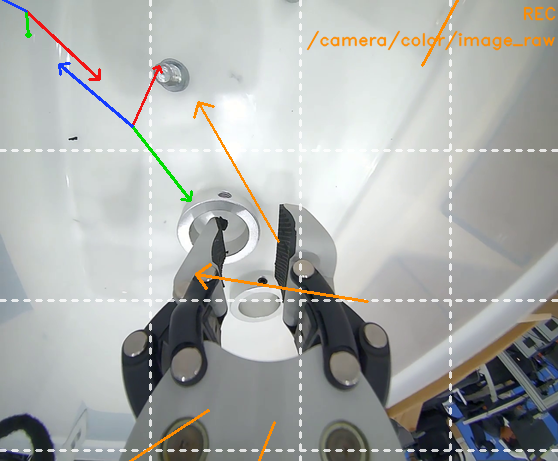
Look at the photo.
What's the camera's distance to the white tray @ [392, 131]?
12.2 centimeters
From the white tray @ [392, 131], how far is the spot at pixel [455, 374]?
37.8 centimeters
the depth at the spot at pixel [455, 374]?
27.9 centimeters
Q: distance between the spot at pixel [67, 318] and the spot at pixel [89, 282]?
6.1 centimeters
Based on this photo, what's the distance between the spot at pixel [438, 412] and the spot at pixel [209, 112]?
405.7 centimeters
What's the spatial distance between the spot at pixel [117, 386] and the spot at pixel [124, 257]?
24.1 centimeters
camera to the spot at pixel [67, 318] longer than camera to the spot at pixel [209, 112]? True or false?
true
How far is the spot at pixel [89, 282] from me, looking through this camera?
15.7 centimeters
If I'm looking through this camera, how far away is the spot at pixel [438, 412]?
239.7 centimeters
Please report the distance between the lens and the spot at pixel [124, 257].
14.9 centimeters
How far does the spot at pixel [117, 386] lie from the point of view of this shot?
26.3 centimeters
